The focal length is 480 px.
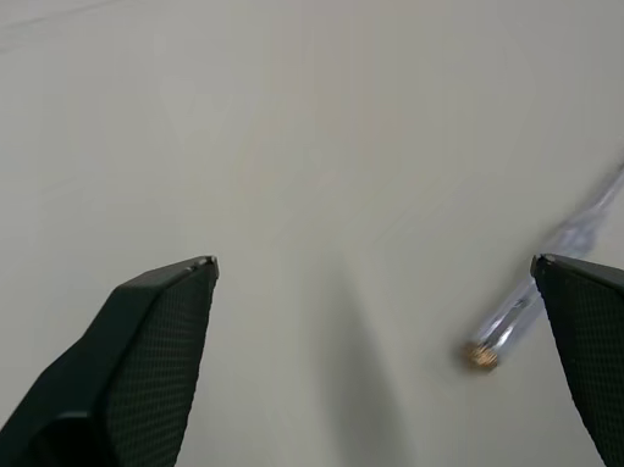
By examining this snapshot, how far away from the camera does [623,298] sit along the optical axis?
68 mm

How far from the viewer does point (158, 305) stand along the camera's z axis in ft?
0.235

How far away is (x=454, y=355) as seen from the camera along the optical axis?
0.546ft

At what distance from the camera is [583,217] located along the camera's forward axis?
18.4cm

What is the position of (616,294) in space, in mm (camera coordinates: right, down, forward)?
(46, 9, 70)

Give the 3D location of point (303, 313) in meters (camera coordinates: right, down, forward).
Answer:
(-0.004, 0.031, 0.184)

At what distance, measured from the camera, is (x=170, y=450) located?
0.075m

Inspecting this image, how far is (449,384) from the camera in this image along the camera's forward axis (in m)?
0.161

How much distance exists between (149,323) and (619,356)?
0.228ft

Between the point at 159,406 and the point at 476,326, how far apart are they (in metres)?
0.128

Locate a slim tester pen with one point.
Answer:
(555, 249)

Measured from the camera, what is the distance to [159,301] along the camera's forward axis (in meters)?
0.072

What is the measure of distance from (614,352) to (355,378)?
0.359 feet

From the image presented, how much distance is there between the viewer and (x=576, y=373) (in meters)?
0.082

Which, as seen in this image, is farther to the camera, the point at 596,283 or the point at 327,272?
the point at 327,272

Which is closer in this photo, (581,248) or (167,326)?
(167,326)

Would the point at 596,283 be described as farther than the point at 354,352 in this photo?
No

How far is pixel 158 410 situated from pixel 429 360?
118 mm
